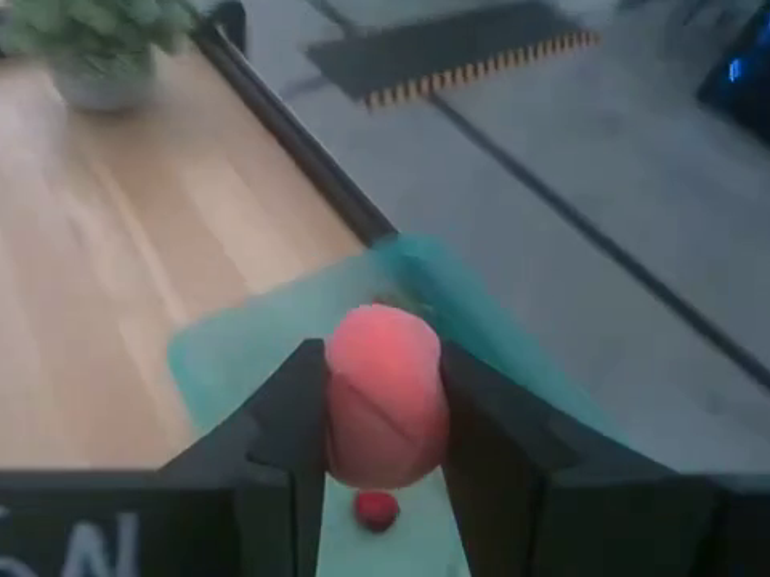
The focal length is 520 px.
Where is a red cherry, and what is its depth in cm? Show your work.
Position in the image: (376, 507)
Opposite edges: (355, 511), (398, 511)
Span in the image = 398 - 355 = 43 px
Real span ~ 2.4 cm
Distance = focal length * real span / span in the image = 520 * 2.4 / 43 = 29.0 cm
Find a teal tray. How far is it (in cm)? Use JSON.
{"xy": [226, 353], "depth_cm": 31.2}
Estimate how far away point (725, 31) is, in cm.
267.0
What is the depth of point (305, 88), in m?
2.16
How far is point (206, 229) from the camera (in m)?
0.41
